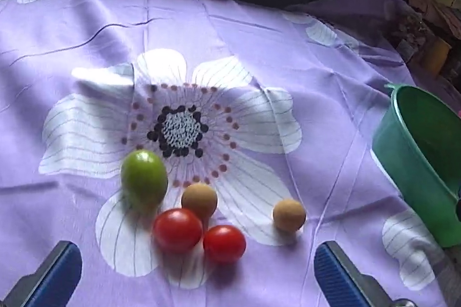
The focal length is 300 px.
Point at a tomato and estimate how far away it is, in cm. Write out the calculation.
Position in the image: (177, 231)
Opposite edges: (152, 230), (202, 230)
Span in the image = 202 - 152 = 50 px
True span: about 3.3 cm
Depth = focal length * true span / span in the image = 300 * 3.3 / 50 = 19.8 cm
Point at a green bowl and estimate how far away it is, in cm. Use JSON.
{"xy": [443, 143], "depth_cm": 31.6}
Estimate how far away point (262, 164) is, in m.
0.256
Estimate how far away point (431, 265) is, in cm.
19.6
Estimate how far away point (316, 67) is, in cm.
39.3
